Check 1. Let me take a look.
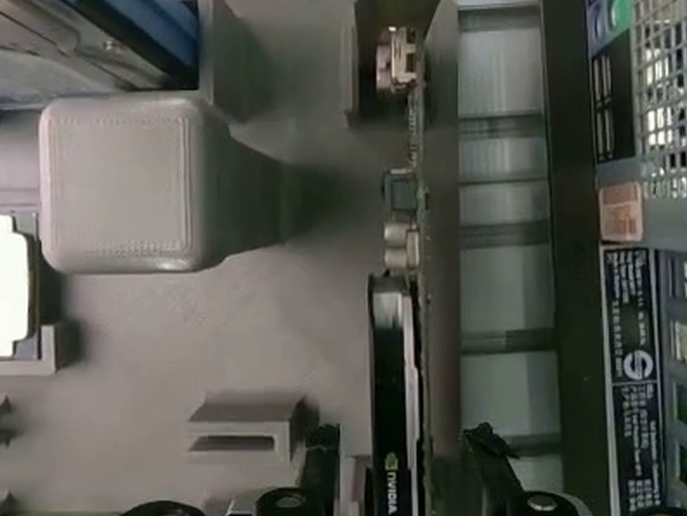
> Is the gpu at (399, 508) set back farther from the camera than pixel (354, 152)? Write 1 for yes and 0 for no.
0
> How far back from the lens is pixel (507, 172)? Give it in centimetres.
25.0
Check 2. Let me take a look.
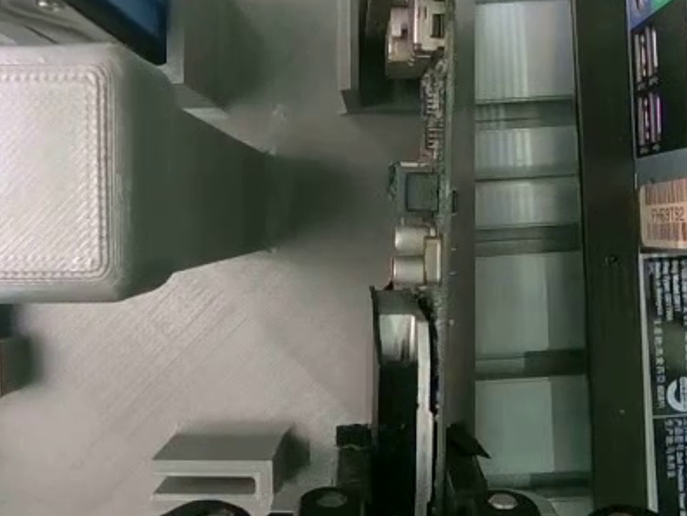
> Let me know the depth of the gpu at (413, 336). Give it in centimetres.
13.6
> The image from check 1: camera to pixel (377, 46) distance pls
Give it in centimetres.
18.2
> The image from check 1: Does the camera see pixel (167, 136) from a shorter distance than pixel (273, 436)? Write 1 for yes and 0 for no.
1
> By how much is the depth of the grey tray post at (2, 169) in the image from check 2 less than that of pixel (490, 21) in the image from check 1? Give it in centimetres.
17.1
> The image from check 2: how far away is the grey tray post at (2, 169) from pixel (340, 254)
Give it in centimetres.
14.5
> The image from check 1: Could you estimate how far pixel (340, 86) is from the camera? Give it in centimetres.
24.5
